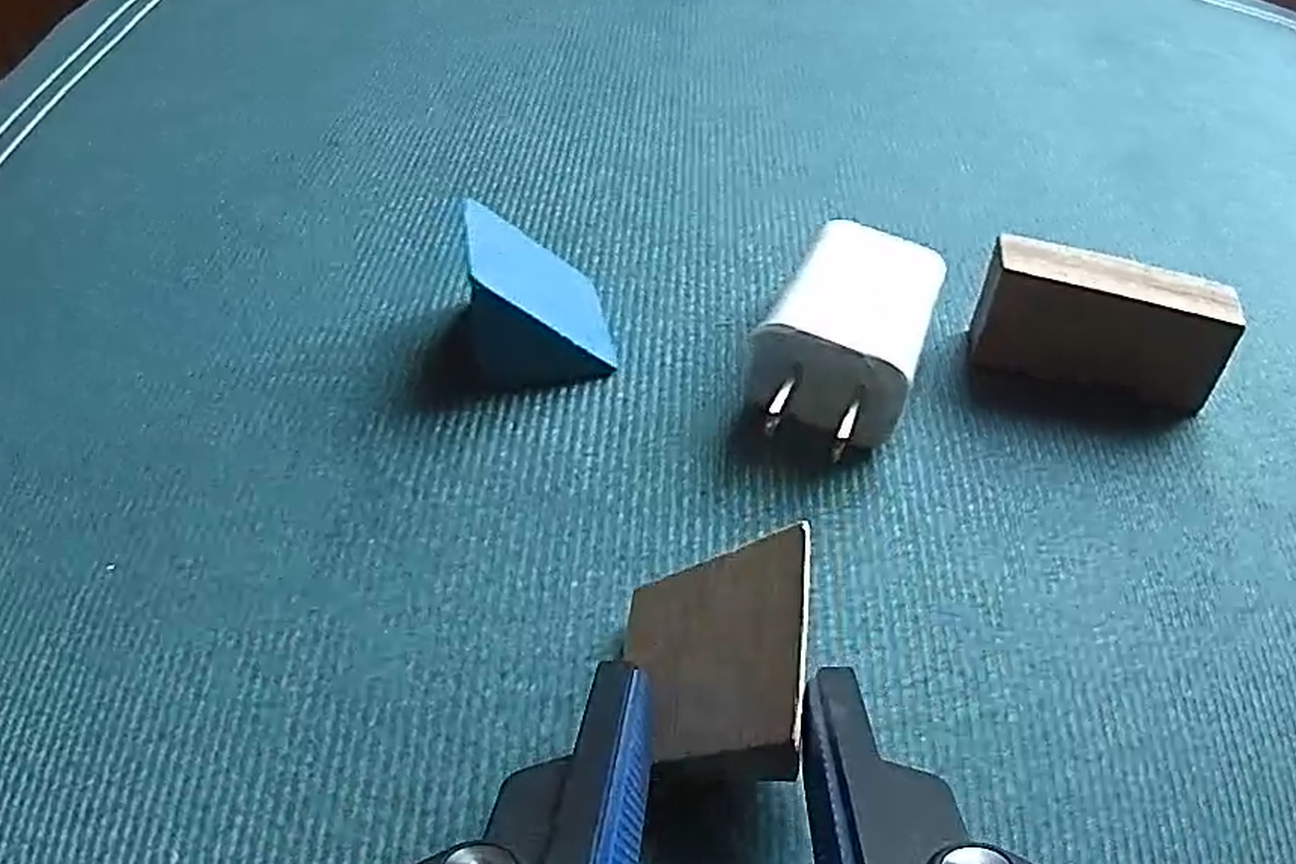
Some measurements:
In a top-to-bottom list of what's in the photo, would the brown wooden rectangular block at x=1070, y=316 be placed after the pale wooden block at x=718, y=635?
no
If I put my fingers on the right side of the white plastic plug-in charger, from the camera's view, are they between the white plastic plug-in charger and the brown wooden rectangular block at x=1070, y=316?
yes
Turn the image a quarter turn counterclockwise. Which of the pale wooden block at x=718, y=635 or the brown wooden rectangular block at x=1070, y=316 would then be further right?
the pale wooden block
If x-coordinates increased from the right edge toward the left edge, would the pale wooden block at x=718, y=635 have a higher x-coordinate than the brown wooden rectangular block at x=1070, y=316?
yes
